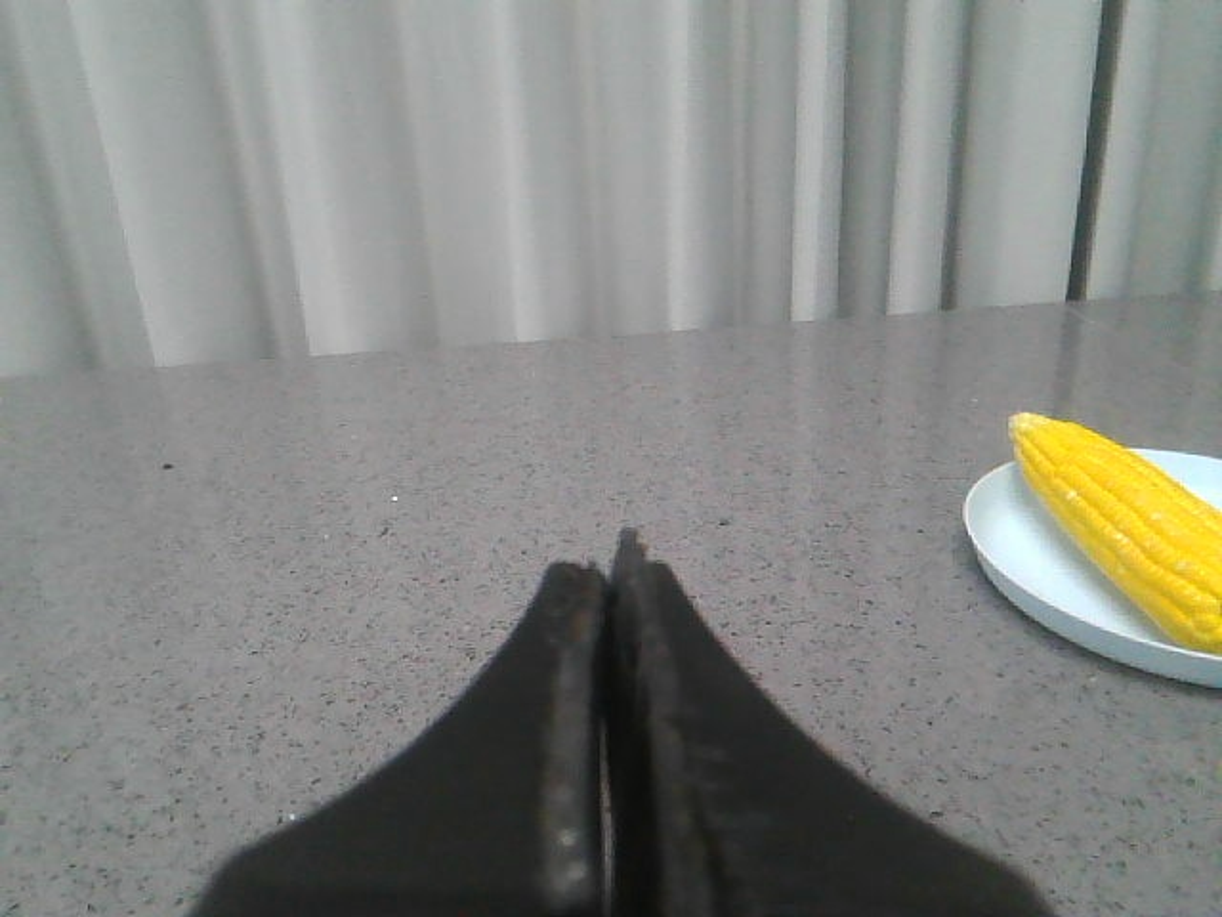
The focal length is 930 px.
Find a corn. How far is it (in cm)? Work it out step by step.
Pixel: (1138, 524)
Edge pixels: (1092, 560), (1171, 477)
Size in pixels = √((1171 − 1092)² + (560 − 477)²) = 115 px
Real size ≈ 5.1 cm
Depth = focal length × real size / size in pixels = 930 × 5.1 / 115 = 41.2 cm
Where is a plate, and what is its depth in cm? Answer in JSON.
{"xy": [1033, 562], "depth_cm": 43.4}
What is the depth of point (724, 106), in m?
0.749
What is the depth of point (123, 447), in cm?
62.6
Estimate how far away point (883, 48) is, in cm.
74.9
